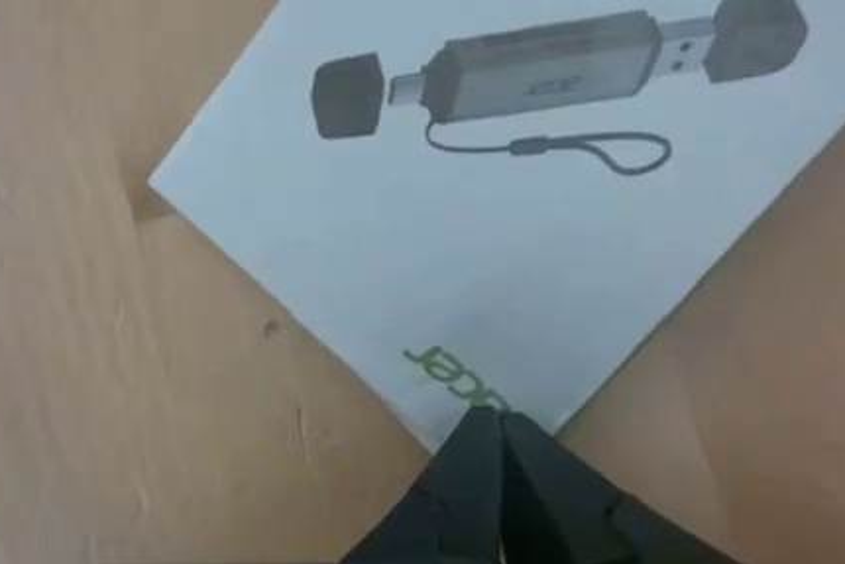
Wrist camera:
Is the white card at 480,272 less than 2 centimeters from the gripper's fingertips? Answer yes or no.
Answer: no
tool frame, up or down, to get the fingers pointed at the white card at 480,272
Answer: up
